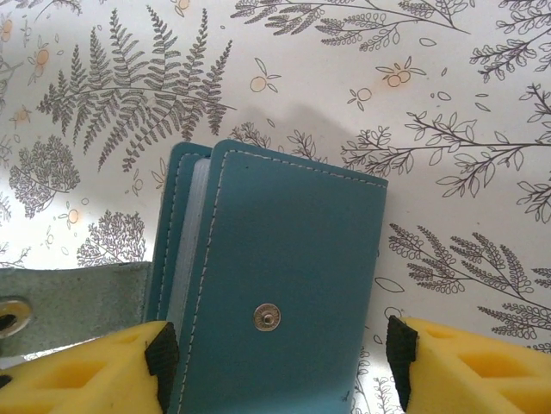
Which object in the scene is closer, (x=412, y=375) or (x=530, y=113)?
(x=412, y=375)

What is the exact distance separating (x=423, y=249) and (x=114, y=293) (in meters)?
0.107

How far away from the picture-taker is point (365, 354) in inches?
5.23

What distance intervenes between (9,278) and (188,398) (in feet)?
0.202

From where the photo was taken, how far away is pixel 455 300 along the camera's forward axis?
0.122 m

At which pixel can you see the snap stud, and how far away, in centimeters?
[268, 317], 10.8 centimeters

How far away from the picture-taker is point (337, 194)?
11.5cm

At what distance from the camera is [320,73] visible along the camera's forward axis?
15.0 cm

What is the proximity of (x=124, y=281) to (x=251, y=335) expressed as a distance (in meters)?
0.042

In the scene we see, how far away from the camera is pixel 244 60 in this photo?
16.7cm

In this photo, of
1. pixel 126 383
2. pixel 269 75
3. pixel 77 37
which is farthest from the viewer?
pixel 77 37

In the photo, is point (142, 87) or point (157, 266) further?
point (142, 87)

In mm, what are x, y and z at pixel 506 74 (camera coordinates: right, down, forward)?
(83, -48, 121)

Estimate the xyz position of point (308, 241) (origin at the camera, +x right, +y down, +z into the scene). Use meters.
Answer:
(0.010, 0.011, 0.112)

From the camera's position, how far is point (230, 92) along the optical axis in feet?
0.555

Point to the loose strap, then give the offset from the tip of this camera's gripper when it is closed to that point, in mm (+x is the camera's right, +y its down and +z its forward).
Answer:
[77,302], offset (-49, -13, -13)

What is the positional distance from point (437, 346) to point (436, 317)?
59 mm

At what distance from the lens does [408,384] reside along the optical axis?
8.1 centimetres

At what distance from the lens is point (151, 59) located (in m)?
0.193
